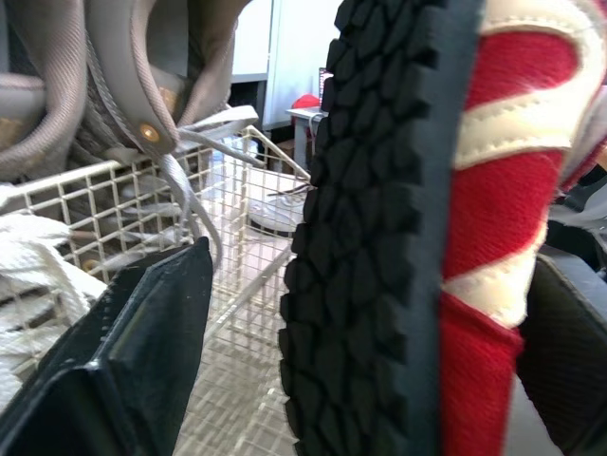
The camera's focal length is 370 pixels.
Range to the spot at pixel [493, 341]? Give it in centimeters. Close to 5.8cm.
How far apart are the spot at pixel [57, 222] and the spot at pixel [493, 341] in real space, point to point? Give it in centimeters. Estimated: 14.5cm.
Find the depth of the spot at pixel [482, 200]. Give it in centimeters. Around 6.1cm.
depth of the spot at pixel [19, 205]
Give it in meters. Looks like 0.127m.
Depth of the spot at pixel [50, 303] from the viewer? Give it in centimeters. Roughly 13.6cm from the viewpoint.
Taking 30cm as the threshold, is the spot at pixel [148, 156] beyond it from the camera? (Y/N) N
